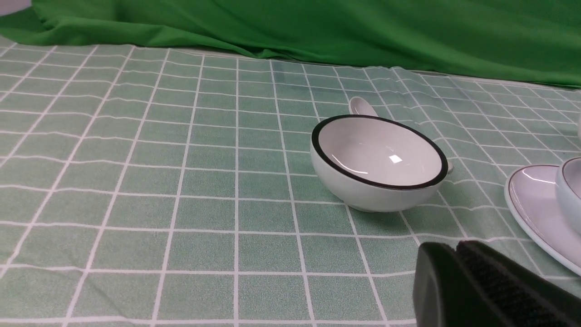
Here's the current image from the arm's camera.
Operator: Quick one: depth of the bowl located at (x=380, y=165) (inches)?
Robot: The bowl located at (x=380, y=165) sits about 14.7 inches away.
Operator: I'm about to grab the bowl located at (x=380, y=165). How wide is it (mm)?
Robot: About 109 millimetres across.
